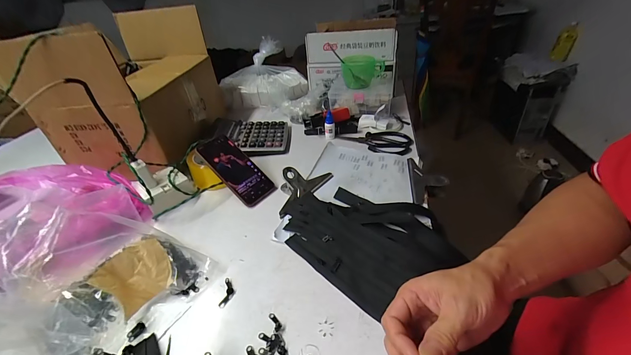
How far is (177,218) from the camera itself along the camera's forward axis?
1.798 feet

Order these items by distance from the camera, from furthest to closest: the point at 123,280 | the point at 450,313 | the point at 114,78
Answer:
the point at 114,78, the point at 123,280, the point at 450,313

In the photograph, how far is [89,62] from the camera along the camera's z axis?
1.589 feet

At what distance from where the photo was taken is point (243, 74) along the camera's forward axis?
0.99 m

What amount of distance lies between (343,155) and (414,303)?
1.362 ft

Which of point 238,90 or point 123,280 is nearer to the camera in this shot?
point 123,280

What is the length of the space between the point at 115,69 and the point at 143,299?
380mm

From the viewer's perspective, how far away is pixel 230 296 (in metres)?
0.40

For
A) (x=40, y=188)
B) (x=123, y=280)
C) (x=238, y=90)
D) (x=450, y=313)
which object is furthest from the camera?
(x=238, y=90)

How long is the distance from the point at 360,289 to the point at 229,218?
0.887ft

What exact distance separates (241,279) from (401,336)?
251 millimetres

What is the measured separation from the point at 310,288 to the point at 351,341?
3.50 inches

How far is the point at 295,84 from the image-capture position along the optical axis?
941 millimetres

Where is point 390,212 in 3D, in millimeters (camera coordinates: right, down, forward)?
(125, 59, 481)

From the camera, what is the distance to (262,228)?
0.51 meters

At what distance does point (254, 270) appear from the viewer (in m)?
0.43

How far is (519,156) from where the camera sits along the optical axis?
1.94m

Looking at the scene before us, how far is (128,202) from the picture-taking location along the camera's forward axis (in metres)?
0.53

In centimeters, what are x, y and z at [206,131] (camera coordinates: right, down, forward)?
(-30.0, -12.7, 79.5)

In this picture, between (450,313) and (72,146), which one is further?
(72,146)

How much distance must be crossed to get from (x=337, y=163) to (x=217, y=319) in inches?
14.80

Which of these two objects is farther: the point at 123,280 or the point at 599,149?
the point at 599,149

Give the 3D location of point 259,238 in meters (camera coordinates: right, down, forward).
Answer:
(-0.095, 0.104, 0.486)
